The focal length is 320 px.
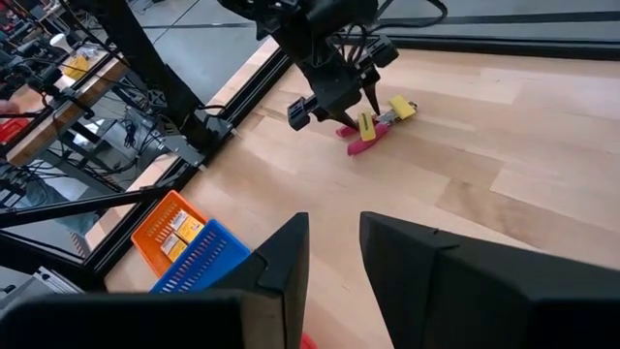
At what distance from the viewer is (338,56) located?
1.384 feet

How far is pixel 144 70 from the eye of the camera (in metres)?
0.548

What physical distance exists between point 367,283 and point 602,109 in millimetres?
359

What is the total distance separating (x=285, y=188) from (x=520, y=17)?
1.903 m

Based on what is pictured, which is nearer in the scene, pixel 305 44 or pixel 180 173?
pixel 305 44

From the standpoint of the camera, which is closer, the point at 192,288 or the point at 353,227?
the point at 353,227

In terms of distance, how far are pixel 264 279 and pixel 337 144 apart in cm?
49.4

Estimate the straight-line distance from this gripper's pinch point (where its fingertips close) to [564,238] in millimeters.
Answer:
337

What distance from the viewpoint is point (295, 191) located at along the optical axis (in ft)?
1.736

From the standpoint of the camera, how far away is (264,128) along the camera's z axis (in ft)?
2.200

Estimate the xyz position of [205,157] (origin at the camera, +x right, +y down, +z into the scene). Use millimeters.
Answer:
(-221, -33, 680)

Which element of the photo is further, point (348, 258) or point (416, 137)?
point (416, 137)

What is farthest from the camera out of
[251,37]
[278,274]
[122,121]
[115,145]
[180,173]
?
[251,37]

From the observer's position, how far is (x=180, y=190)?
0.676m

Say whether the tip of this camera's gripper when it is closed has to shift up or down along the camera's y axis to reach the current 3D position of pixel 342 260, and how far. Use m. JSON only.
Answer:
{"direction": "down", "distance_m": 0.098}

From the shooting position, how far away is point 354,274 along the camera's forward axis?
0.402 m

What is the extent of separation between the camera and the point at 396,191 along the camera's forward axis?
44.4 centimetres

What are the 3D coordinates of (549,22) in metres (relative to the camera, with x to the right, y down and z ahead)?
(1.251, -0.777, 1.619)

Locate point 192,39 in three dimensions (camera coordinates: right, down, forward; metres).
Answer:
(-1.387, -1.596, 3.750)

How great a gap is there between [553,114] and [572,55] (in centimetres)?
10.8

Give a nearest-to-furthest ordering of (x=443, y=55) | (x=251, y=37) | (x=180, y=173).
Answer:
(x=443, y=55) < (x=180, y=173) < (x=251, y=37)

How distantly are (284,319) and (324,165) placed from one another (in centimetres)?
47.5

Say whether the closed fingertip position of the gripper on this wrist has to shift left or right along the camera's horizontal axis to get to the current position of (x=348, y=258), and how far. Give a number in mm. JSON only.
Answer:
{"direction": "right", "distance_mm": 42}

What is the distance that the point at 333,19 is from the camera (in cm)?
37.9

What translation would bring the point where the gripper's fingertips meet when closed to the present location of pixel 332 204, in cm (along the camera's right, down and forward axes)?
(2.7, 2.9, 37.2)

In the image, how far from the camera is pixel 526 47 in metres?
0.473

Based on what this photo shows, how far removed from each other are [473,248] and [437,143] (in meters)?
0.429
